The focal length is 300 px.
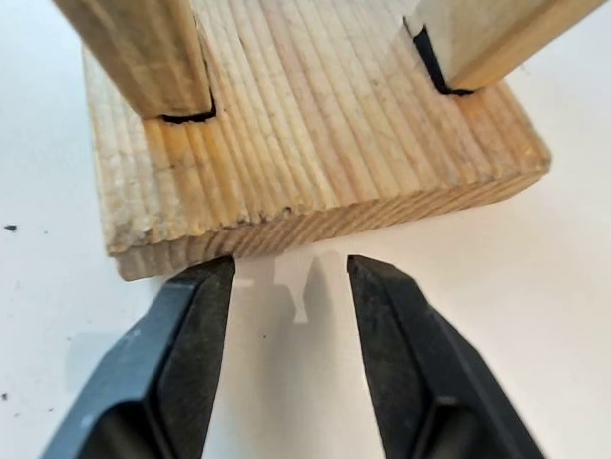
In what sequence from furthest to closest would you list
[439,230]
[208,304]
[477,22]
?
[439,230], [477,22], [208,304]

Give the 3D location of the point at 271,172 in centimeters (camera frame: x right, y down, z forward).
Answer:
(-1.1, -1.8, 9.6)

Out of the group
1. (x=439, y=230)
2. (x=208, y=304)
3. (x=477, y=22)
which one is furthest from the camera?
(x=439, y=230)

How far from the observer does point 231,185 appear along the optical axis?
92mm

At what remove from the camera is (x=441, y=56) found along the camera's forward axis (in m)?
0.117

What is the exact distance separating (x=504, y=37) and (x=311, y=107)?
0.060m

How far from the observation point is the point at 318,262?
12.1 cm

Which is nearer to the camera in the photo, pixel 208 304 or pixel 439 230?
pixel 208 304

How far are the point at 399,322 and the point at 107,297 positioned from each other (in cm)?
9.7

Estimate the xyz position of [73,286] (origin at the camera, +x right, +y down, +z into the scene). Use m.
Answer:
(-0.081, 0.020, 0.103)

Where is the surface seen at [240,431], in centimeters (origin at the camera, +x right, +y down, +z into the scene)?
(-2.1, 6.6, 9.5)

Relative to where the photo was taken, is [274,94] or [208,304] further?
[274,94]

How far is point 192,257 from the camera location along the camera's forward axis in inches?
3.85

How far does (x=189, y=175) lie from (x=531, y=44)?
11.0 centimetres

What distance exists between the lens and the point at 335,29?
0.408ft

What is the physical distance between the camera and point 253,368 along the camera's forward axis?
0.103m

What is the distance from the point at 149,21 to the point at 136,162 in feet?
0.123

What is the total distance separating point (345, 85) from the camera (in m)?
0.115

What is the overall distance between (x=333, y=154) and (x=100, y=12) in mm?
67

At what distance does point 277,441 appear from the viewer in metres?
0.095

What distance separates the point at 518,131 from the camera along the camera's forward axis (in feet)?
0.392

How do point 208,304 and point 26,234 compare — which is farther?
point 26,234

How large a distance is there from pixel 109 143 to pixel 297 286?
0.077m
